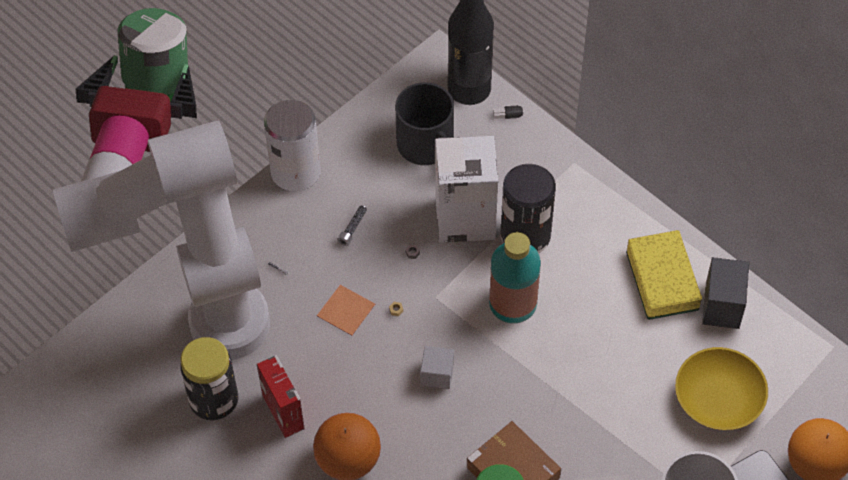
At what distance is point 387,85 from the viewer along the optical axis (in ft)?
8.055

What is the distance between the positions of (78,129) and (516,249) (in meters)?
1.334

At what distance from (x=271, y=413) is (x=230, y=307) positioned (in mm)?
142

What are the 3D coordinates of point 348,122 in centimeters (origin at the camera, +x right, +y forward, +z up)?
(-10.2, 242.3, 15.9)

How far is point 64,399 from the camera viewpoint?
220.3 cm

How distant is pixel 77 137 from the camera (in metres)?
3.229

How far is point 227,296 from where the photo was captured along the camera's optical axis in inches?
83.73

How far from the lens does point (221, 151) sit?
2.001 m

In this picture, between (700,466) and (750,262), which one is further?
(750,262)

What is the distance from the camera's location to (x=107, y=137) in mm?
2136

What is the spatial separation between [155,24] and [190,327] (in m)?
0.384

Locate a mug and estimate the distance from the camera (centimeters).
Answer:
(423, 121), 241.7 centimeters

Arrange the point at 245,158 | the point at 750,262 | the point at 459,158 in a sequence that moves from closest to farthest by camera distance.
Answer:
the point at 459,158 < the point at 750,262 < the point at 245,158

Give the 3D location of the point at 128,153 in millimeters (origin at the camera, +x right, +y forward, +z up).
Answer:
(-351, 2127, 103)

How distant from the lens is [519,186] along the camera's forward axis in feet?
7.277

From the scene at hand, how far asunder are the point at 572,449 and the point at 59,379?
63.8 cm

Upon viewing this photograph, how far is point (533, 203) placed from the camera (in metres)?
2.205

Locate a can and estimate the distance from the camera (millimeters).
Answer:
(292, 145), 2269 millimeters

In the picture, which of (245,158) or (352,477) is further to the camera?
(245,158)
